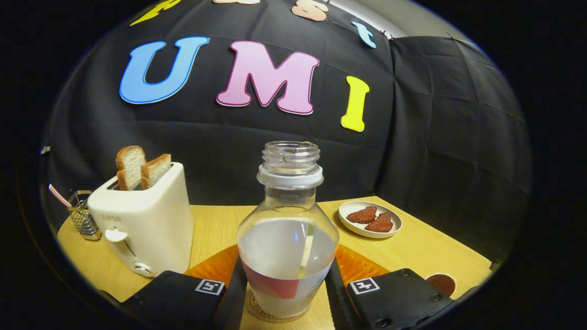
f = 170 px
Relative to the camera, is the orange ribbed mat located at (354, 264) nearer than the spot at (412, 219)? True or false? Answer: True.
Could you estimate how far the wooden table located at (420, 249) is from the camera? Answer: 29.0 cm.
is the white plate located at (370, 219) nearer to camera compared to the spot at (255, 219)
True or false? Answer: False.
